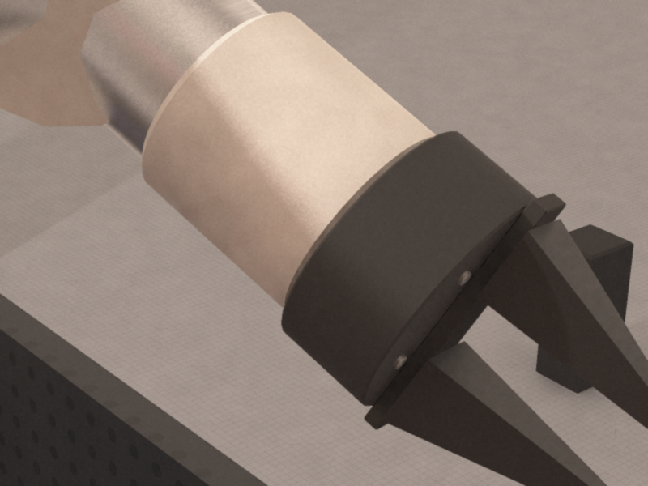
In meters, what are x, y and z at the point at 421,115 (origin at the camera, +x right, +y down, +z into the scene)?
(0.206, -0.269, 3.325)

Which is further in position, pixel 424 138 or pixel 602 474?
pixel 602 474

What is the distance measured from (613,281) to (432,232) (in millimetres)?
1804

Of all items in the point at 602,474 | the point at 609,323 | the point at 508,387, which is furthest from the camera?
the point at 602,474

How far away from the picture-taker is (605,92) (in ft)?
11.448

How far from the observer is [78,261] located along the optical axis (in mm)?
2629

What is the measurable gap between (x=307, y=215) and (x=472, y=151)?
55 millimetres

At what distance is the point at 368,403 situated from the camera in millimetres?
490

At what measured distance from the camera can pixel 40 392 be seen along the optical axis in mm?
786

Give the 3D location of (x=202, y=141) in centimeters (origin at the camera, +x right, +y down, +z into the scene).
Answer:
(-3.7, -3.1, 48.2)

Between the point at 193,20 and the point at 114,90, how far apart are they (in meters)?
0.034

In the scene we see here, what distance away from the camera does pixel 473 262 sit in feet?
1.522

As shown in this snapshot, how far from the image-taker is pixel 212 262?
2.635 metres

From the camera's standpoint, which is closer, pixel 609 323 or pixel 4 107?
pixel 609 323

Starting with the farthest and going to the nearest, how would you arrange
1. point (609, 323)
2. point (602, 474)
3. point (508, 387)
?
point (602, 474) → point (508, 387) → point (609, 323)

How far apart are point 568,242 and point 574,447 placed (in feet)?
5.545

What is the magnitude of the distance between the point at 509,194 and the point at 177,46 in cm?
11.3

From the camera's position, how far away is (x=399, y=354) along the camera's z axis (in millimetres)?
474

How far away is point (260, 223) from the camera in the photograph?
1.566 ft

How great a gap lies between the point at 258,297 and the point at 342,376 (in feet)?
6.708

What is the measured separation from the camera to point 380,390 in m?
0.490

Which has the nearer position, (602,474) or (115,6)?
(115,6)

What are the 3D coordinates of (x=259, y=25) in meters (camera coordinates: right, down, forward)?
(-0.020, -0.068, 0.492)
